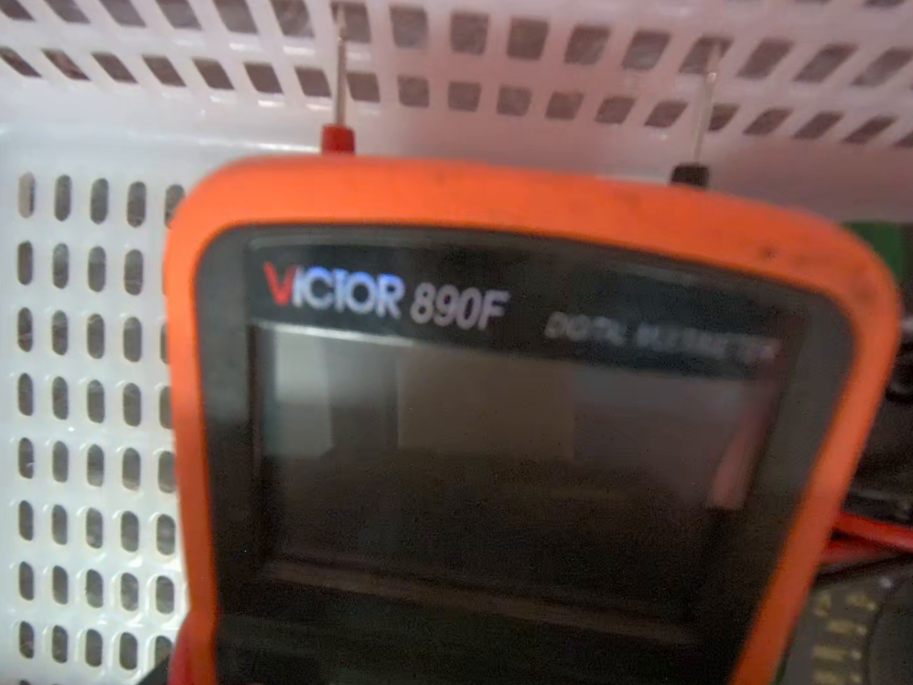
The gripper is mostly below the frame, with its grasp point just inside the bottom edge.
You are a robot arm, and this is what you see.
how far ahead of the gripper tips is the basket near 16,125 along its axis Around 61 millimetres forward.
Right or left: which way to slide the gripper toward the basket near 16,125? Left, as far as I can tell.
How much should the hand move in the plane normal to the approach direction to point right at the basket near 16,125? You'd move 103 millimetres left and 92 millimetres up.
